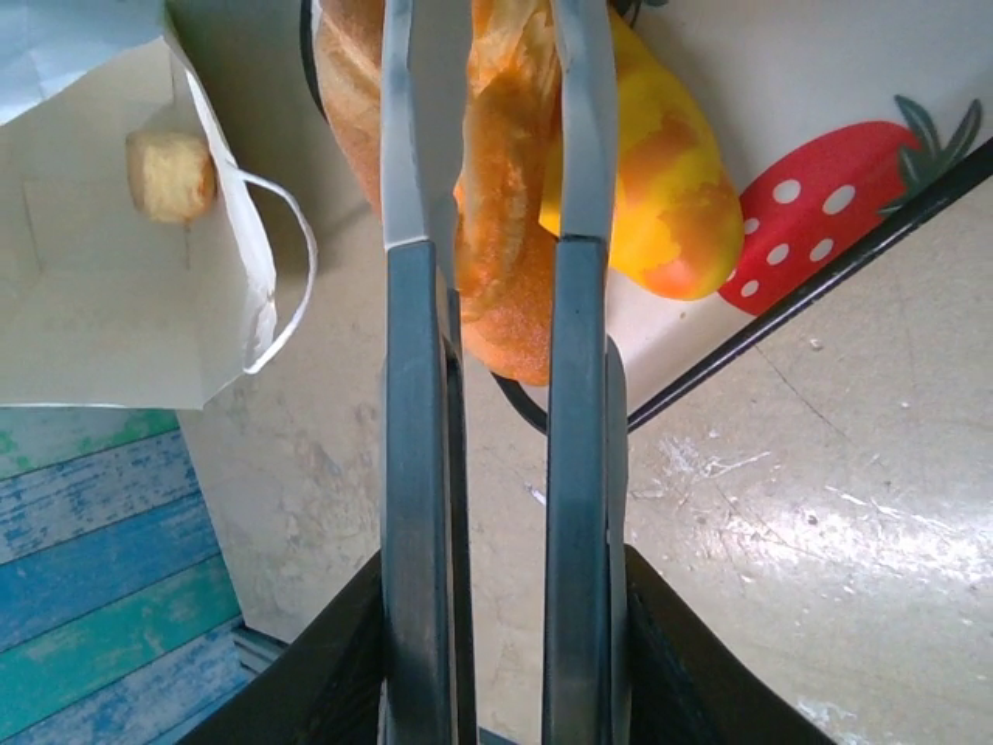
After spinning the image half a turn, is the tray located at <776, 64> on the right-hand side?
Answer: No
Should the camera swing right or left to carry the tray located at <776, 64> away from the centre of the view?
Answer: Left
